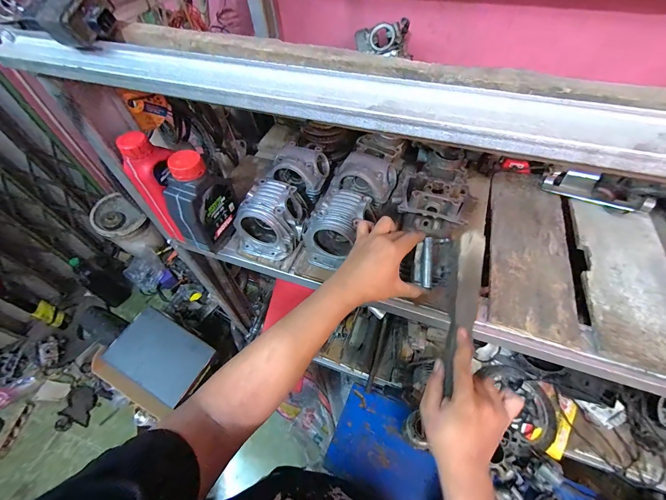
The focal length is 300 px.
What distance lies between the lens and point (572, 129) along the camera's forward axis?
0.222 m

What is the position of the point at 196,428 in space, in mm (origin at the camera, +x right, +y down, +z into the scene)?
(-154, 200, 340)

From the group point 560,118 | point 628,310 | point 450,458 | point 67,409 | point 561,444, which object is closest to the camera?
point 560,118

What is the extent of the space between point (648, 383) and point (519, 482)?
0.547 meters

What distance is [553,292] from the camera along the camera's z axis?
551 millimetres

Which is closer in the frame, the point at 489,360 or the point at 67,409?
the point at 489,360

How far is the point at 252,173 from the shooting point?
2.479ft

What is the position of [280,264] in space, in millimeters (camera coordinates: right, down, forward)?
(-105, 30, 602)

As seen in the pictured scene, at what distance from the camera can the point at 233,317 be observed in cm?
100.5

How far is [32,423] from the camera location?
1.360m

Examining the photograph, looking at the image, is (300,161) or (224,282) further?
(224,282)

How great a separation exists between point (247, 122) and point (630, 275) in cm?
101.6

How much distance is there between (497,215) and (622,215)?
261mm

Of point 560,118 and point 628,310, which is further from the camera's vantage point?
point 628,310

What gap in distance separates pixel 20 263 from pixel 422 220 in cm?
183.5

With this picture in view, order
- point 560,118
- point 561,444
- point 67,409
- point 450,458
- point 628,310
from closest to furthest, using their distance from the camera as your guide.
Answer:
point 560,118, point 450,458, point 628,310, point 561,444, point 67,409

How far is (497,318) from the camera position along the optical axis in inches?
20.71

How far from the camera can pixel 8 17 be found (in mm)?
335

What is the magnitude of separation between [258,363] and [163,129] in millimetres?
592

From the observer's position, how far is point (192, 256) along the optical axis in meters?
0.709

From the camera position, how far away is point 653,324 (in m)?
0.502

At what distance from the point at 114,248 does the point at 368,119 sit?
2.228 metres

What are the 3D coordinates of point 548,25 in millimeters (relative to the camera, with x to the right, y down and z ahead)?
(463, -484, 651)
